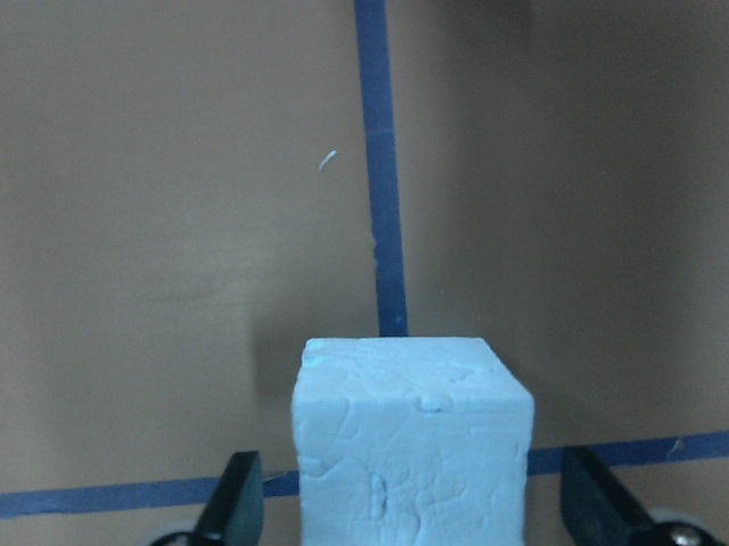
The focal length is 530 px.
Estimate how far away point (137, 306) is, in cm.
18.1
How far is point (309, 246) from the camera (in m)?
0.18
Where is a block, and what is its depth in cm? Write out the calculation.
Position in the image: (414, 425)
Edge pixels: (295, 441), (529, 441)
Size in pixels = 529 − 295 = 234 px
Real size ≈ 5.6 cm
Distance from the camera = focal length × real size / size in pixels = 530 × 5.6 / 234 = 12.7 cm
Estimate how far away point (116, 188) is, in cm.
17.5
